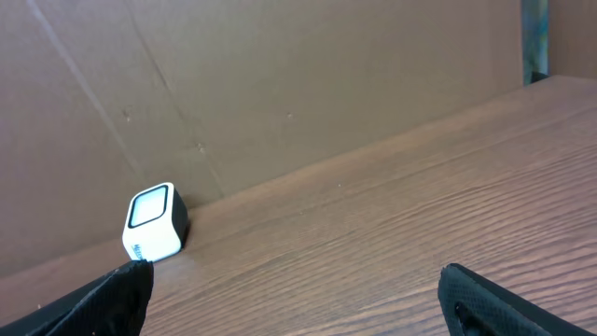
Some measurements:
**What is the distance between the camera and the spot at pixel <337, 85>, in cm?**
Depth: 60.0 centimeters.

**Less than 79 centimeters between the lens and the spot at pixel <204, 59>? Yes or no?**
yes

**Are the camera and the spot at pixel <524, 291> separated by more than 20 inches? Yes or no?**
no

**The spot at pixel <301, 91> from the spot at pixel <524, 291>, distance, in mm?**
Around 465 millimeters.

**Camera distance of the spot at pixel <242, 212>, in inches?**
Approximately 22.6 inches.

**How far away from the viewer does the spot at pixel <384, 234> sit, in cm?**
Estimated at 38.3 centimeters.

